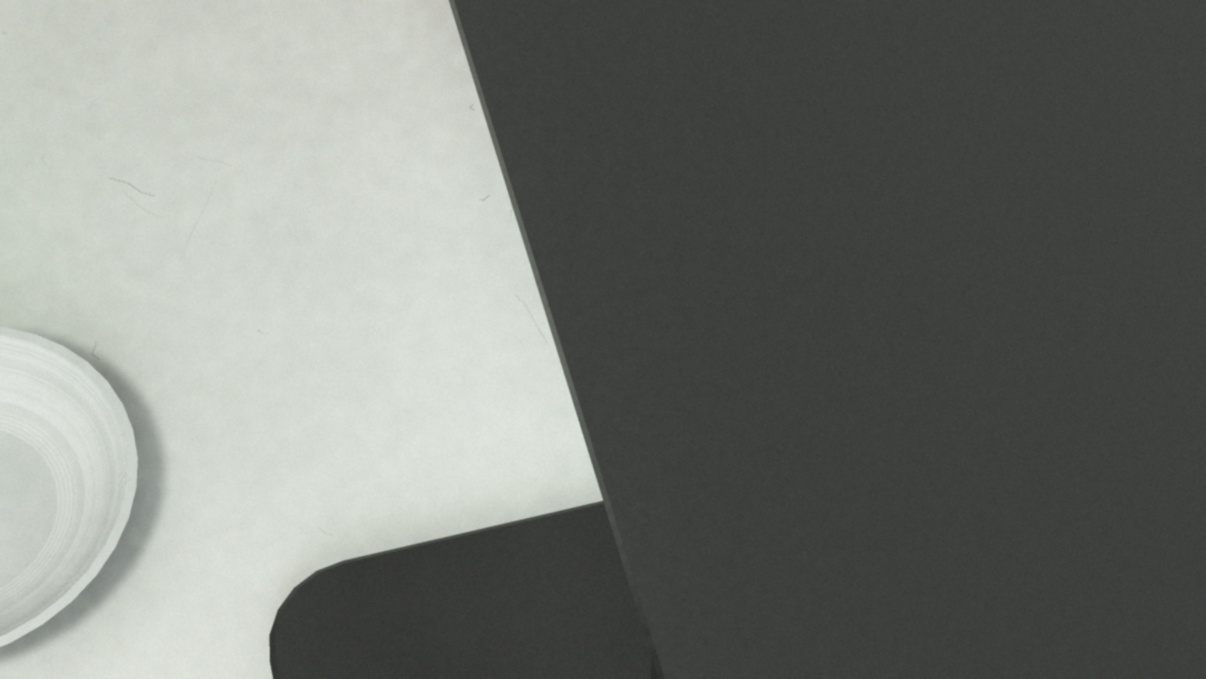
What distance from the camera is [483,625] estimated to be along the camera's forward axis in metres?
0.54

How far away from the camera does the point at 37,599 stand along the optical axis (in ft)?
1.78

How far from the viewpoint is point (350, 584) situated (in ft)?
1.80

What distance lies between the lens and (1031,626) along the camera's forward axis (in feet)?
0.56

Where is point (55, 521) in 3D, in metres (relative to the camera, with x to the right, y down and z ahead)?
(-0.159, 0.053, 0.564)

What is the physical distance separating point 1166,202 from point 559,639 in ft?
1.39

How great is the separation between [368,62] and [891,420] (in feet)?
1.62

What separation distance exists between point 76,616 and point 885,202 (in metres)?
0.42

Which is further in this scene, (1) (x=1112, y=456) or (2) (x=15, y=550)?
(2) (x=15, y=550)

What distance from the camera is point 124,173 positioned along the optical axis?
25.23 inches

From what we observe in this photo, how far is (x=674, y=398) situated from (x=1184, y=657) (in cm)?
17.3

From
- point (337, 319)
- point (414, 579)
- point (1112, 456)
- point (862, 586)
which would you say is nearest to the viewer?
point (1112, 456)

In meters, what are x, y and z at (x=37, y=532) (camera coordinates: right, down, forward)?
(-0.163, 0.056, 0.562)

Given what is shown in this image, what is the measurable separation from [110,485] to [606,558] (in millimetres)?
144

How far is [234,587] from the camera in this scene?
0.56 meters

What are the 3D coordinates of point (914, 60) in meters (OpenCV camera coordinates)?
(0.027, -0.024, 0.170)

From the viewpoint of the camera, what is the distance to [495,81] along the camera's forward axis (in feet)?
1.44

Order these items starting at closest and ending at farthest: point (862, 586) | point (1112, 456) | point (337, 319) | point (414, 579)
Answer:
point (1112, 456) < point (862, 586) < point (414, 579) < point (337, 319)

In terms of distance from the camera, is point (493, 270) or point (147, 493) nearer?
point (147, 493)

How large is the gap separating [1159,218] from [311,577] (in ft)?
1.45

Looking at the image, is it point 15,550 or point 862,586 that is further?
point 15,550

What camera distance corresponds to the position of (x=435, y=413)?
591 millimetres

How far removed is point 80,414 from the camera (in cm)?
57.6
